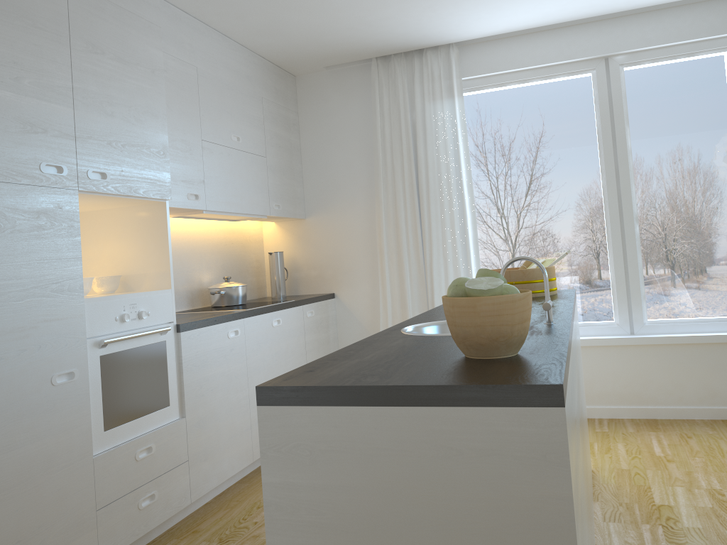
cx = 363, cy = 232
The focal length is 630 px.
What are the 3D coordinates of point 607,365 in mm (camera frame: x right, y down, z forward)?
(1650, 900, 4251)

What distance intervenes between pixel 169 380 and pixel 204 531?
71cm

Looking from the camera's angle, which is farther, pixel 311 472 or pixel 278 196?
pixel 278 196

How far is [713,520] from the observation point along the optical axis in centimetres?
261

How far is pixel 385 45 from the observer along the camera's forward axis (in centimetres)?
447

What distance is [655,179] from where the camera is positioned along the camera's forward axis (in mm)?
4255

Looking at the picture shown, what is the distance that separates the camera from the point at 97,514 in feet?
7.97

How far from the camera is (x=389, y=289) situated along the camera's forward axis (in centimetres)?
469

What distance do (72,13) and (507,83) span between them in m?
3.02

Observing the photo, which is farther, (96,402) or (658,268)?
(658,268)

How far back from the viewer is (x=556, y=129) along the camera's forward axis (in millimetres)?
4471

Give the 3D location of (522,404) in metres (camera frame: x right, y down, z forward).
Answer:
(0.28, 0.30, 1.11)

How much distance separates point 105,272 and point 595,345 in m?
3.14

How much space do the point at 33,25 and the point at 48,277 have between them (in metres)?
0.94

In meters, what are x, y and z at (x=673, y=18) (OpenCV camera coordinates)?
(2.05, -1.41, 4.15)

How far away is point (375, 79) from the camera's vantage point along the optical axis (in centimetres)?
475

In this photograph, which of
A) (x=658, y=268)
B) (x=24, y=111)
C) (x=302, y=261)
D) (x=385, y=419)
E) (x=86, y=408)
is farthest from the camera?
(x=302, y=261)

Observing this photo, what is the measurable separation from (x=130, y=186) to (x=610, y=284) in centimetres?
320

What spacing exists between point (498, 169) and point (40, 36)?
315cm

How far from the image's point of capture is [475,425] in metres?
1.13

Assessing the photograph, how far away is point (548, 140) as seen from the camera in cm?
449

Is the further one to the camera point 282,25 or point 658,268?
point 658,268

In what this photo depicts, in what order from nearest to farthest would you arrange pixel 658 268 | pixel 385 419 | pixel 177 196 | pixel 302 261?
pixel 385 419 → pixel 177 196 → pixel 658 268 → pixel 302 261
